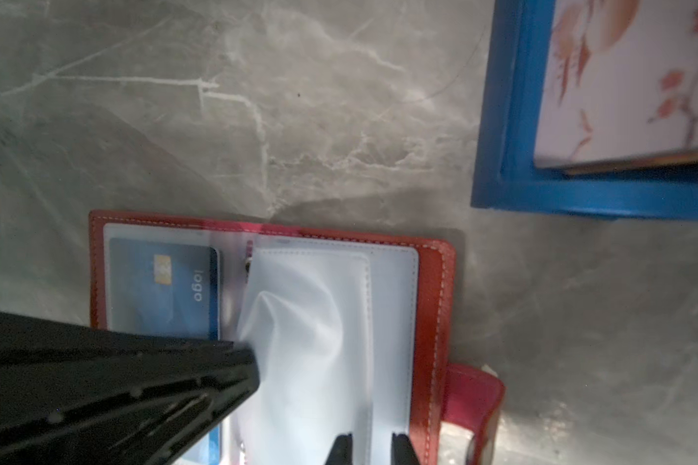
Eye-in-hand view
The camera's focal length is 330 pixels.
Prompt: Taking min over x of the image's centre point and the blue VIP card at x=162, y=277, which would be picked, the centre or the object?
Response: The object.

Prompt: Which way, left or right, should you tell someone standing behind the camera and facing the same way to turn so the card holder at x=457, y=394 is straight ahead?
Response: Right.

